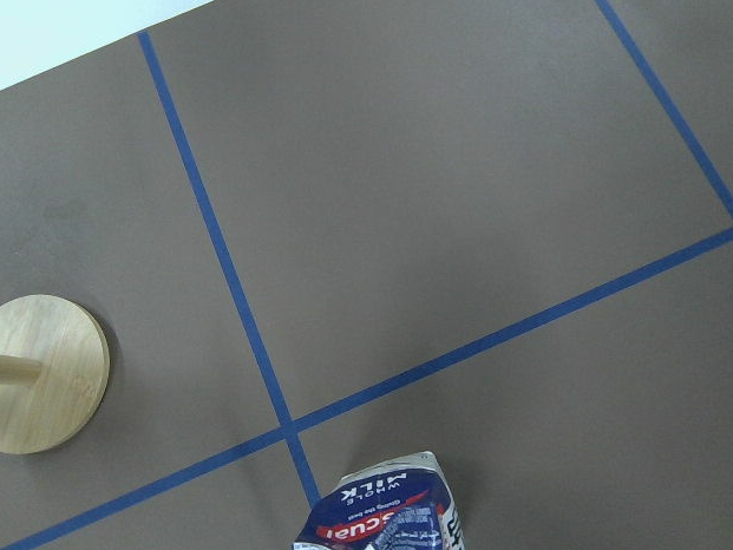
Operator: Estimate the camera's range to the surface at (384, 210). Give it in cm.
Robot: 46.6 cm
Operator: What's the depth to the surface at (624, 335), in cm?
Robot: 42.6 cm
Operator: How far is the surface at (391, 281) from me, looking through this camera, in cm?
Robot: 45.1 cm
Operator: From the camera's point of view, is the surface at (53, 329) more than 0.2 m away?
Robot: yes
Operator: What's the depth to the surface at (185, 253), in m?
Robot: 0.470 m
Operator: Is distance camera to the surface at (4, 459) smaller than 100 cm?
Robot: yes
